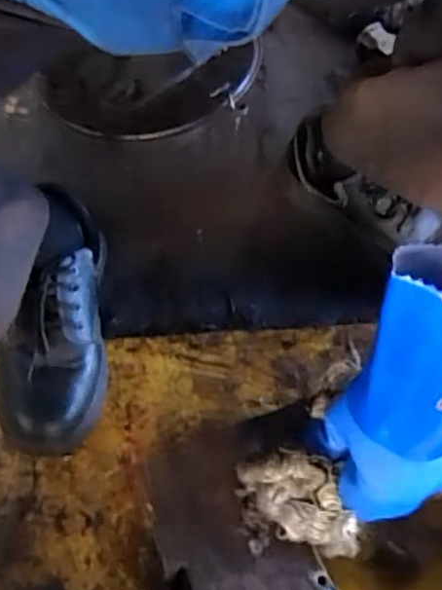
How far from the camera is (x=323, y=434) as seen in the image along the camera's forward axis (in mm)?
463

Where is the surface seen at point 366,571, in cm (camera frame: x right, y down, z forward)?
(12.9, 24.4, 54.4)

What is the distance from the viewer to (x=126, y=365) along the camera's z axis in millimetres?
662

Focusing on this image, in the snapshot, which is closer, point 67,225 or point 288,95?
point 67,225

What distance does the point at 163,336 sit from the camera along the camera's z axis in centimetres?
67.9

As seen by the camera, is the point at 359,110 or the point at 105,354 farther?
the point at 105,354

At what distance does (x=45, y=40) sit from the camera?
47.2 cm

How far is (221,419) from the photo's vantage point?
2.063 ft

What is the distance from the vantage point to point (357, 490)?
423 mm

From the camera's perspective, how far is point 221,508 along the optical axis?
450 millimetres

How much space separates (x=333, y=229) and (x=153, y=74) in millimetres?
264

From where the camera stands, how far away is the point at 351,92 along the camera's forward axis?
58.0 cm

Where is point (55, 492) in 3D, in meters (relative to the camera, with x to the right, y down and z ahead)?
(-0.159, 0.189, 0.599)

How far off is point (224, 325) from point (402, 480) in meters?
0.305

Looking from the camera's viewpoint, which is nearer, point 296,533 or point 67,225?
point 296,533

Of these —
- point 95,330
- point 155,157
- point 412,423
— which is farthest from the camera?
point 155,157

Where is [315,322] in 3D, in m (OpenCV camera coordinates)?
(0.104, 0.031, 0.679)

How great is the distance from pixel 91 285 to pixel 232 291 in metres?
0.161

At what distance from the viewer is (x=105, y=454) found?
2.024 feet

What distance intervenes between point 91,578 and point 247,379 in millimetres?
237

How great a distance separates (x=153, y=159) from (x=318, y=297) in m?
0.274

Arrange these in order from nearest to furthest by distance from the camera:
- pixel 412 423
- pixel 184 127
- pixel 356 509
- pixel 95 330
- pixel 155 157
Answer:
pixel 412 423, pixel 356 509, pixel 95 330, pixel 184 127, pixel 155 157

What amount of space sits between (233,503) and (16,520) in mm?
249
